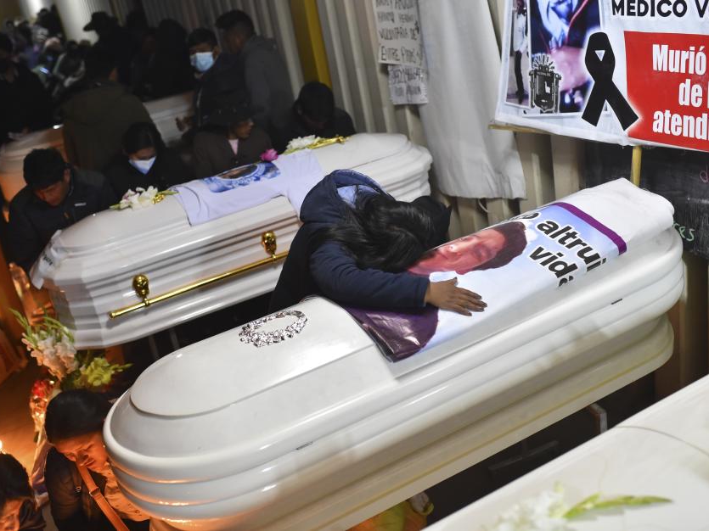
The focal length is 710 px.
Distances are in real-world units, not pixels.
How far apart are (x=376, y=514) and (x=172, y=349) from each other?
1.71 meters

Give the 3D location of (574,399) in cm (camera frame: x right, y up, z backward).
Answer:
(66, -40, -210)

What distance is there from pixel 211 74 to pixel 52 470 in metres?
3.10

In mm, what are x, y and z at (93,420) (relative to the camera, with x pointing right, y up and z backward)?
(-734, -436, -1993)

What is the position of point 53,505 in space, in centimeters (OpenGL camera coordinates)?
(-88, -70, -207)

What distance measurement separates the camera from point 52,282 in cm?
292

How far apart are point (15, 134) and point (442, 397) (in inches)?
172

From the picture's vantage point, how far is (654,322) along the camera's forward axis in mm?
2203

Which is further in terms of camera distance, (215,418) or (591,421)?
(591,421)

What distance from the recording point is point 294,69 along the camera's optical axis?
17.0 feet

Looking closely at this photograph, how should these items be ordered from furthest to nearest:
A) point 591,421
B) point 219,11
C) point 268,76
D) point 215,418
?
point 219,11 → point 268,76 → point 591,421 → point 215,418

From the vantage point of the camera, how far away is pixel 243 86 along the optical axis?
4477 mm

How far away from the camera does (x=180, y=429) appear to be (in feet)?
5.59

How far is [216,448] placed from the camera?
1.66m

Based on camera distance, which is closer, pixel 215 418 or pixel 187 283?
pixel 215 418

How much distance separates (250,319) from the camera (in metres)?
3.42

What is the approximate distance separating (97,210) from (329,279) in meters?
1.88

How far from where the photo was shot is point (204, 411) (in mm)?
1712

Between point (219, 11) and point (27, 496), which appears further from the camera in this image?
point (219, 11)

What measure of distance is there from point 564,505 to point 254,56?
3886mm

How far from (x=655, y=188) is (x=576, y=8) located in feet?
2.11

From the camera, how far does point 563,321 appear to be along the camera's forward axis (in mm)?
1961

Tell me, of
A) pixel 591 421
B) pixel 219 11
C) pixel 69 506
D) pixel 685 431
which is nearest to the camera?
pixel 685 431
